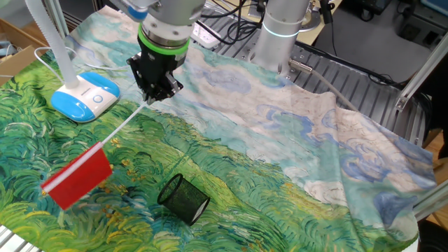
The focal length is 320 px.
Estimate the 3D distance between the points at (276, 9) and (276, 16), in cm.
2.1
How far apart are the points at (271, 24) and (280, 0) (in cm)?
8.4
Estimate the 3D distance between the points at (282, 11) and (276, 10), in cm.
1.9
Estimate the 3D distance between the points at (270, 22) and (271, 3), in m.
0.060
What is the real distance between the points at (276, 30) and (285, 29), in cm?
3.1
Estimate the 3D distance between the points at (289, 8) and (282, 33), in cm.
8.8
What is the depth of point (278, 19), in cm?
97.8
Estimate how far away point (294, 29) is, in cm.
100.4
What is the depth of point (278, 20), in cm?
98.0
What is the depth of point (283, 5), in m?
0.942
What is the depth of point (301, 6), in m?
0.941
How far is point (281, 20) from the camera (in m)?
0.976
